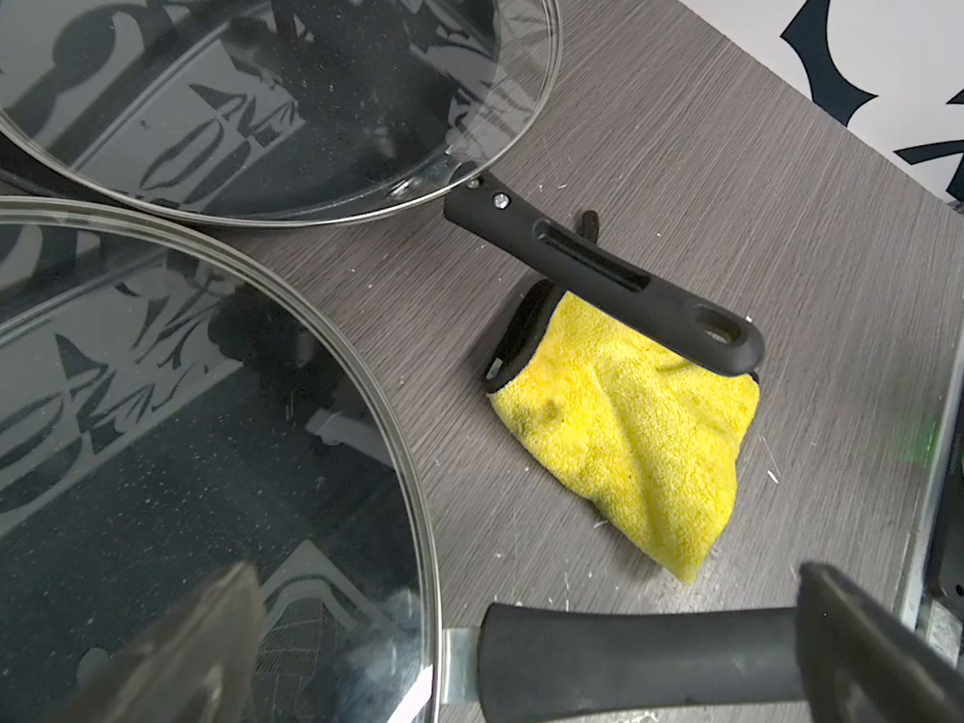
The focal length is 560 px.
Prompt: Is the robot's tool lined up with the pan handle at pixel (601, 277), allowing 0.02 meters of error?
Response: nope

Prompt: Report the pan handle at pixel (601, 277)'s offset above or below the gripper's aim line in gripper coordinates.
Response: 2.1 centimeters down

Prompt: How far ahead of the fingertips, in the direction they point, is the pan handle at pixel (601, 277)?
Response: 16.0 centimeters

